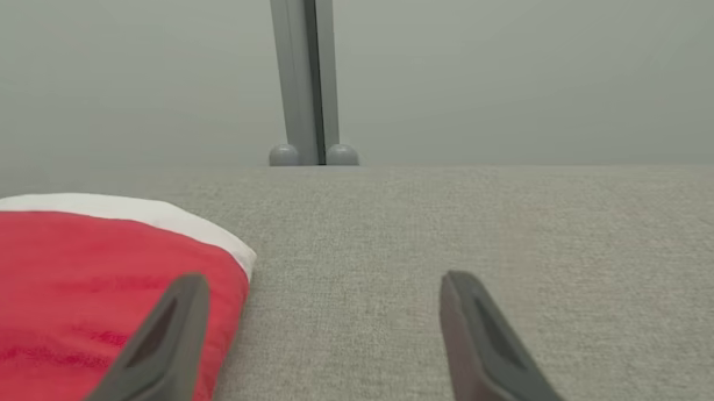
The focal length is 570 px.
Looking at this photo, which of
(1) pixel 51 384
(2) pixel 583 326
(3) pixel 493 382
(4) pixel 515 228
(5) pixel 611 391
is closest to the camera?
(3) pixel 493 382

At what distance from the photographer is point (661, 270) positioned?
0.263 metres

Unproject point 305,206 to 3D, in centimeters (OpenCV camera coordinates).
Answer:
(-3.0, 0.4, 32.8)

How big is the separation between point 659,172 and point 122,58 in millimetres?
586

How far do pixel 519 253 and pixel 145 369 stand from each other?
225 mm

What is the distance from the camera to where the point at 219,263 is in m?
0.226

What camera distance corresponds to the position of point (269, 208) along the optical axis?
1.069ft

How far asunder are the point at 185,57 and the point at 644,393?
0.616 m

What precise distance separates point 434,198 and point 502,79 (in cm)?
37.0

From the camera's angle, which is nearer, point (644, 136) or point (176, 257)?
point (176, 257)

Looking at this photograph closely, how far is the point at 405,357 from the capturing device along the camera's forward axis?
214mm

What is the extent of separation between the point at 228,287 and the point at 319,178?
15.8cm

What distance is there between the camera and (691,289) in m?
0.250

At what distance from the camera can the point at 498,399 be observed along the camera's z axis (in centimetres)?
7.7

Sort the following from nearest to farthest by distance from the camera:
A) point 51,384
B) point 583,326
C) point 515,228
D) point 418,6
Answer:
point 51,384 < point 583,326 < point 515,228 < point 418,6

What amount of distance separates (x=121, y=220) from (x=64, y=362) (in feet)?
0.248

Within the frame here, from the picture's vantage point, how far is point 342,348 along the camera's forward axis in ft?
0.715

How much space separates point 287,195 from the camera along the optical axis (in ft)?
1.128

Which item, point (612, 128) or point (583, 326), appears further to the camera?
point (612, 128)

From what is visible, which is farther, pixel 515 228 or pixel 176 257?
pixel 515 228

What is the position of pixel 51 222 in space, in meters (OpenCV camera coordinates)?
(-0.127, 0.009, 0.229)

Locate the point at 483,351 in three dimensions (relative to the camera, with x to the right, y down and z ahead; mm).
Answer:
(18, 22, 84)

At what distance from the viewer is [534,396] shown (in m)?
0.077
